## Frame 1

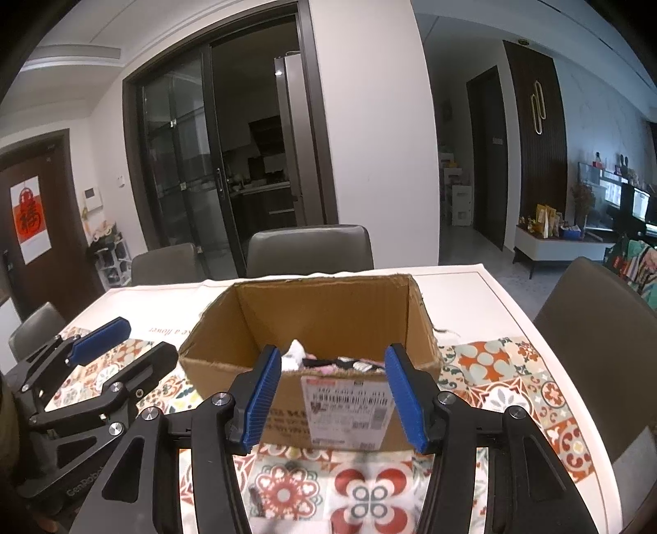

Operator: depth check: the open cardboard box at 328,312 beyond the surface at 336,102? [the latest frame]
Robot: no
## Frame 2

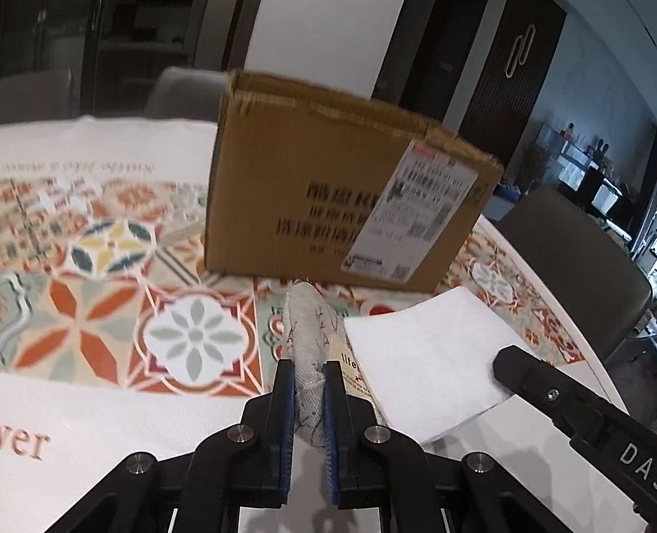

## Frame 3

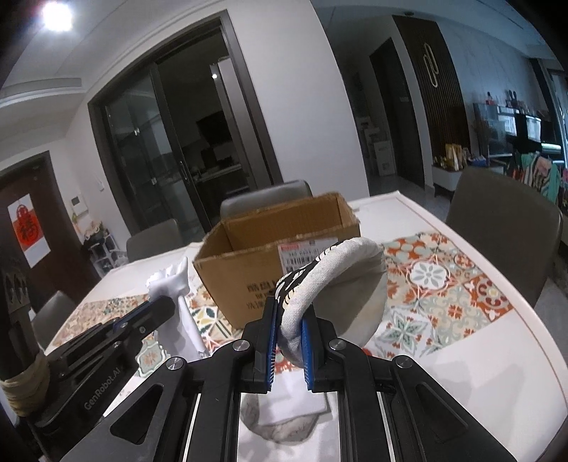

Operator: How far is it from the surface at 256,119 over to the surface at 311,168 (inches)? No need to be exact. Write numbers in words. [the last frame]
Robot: twenty inches
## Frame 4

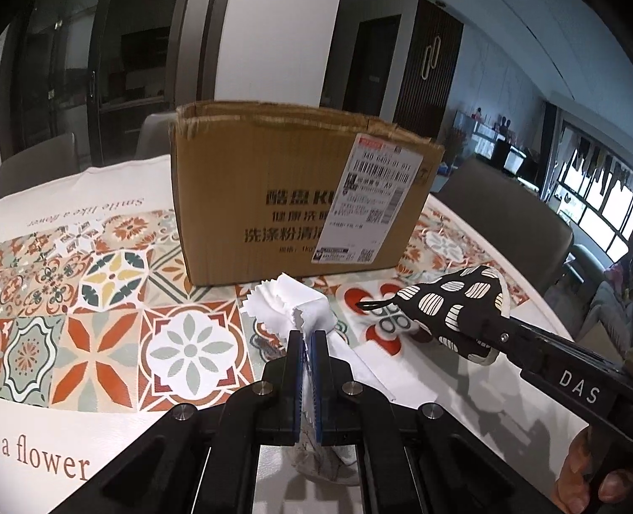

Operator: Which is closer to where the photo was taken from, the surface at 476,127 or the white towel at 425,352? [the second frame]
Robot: the white towel at 425,352
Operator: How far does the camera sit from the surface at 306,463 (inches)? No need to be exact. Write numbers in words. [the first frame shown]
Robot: nine inches
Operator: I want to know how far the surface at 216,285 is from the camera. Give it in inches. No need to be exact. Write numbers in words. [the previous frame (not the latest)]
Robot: twelve inches
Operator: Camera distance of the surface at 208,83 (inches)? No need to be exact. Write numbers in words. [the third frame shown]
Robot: one hundred five inches
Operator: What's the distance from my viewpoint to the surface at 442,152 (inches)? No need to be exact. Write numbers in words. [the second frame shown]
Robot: nine inches
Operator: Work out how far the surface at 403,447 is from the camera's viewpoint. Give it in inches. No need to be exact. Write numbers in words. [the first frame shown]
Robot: nine inches
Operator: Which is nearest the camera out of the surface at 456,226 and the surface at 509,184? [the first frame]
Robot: the surface at 509,184
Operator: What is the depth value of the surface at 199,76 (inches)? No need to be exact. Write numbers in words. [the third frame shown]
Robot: eighty-eight inches
